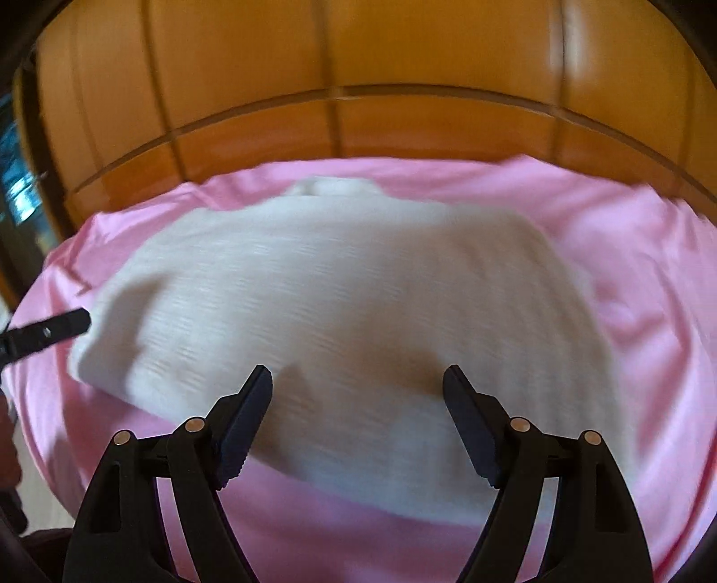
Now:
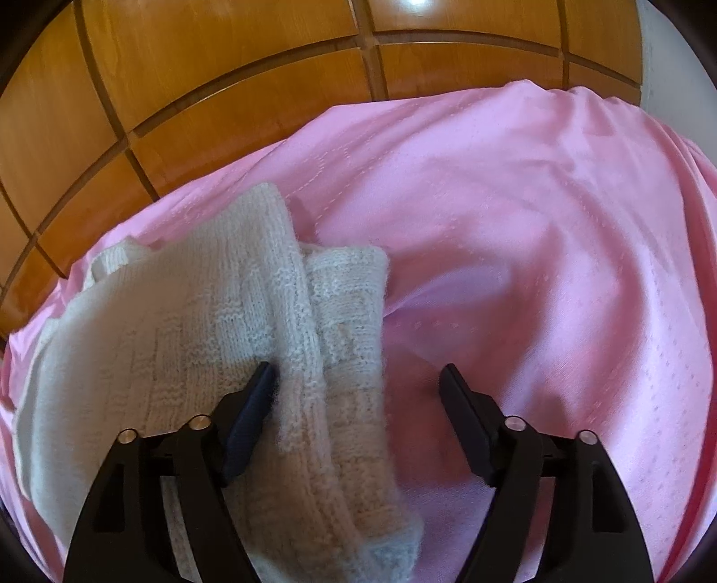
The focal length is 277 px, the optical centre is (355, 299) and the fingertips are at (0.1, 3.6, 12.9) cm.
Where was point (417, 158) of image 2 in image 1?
[588, 226]
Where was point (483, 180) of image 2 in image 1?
[621, 257]
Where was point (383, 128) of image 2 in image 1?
[564, 191]
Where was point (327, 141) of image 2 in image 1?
[528, 184]
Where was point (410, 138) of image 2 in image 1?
[584, 209]
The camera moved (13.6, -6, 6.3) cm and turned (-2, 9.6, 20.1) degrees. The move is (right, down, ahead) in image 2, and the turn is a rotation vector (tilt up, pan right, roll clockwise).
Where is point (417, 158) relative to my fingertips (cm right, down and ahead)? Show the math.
Same point in image 1: (588, 226)
Lens distortion: too large to triangulate
Estimated depth: about 20.4 cm
Right of the camera: about 5.1 cm
Down from the camera: about -11.7 cm
From the fingertips = (right, down, depth) - fingertips = (5.1, -11.7, 20.4) - (0.1, 3.6, 12.9) = (5.0, -15.3, 7.5) cm
Between the fingers? no
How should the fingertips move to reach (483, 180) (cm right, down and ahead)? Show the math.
Same point in image 1: (621, 257)
Lens distortion: too large to triangulate
Estimated depth: about 18.7 cm
Right of the camera: about 10.2 cm
Down from the camera: about -9.5 cm
From the fingertips = (right, down, depth) - fingertips = (10.2, -9.5, 18.7) - (0.1, 3.6, 12.9) = (10.1, -13.1, 5.8) cm
Between the fingers? no
